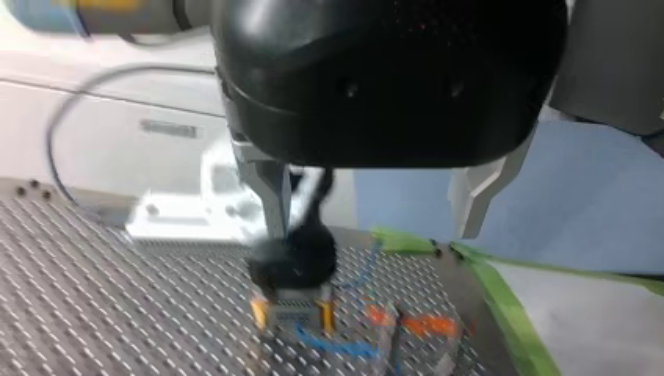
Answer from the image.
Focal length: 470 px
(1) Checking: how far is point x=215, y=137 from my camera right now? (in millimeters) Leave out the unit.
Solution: 1071
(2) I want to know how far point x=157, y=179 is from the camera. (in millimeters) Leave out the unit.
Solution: 1090
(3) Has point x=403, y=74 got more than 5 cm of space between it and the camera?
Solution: Yes
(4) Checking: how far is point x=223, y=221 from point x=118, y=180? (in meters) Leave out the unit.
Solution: 0.935
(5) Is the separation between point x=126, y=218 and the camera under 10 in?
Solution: No
